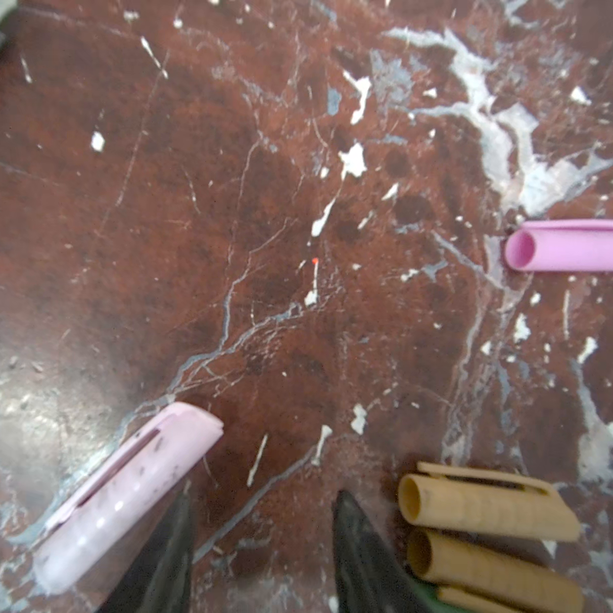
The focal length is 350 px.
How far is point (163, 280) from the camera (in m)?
0.108
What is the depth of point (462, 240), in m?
0.123
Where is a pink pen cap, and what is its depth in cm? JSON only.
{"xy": [565, 245], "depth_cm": 11.6}
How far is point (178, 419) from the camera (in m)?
0.099
